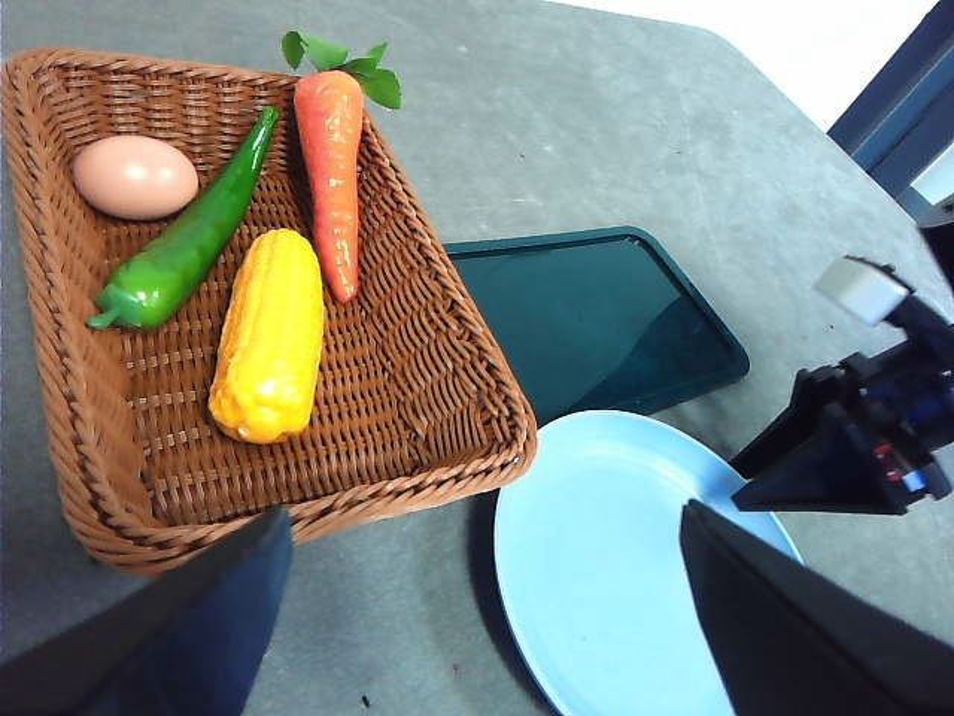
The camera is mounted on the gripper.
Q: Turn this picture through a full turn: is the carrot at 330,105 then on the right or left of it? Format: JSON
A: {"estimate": "left"}
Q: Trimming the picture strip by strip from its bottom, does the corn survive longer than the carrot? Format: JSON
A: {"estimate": "no"}
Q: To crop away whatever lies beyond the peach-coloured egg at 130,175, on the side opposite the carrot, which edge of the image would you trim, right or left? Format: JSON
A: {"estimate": "left"}
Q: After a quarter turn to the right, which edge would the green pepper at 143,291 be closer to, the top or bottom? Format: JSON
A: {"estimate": "top"}
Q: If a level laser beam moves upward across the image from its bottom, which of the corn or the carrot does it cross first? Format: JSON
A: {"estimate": "the corn"}
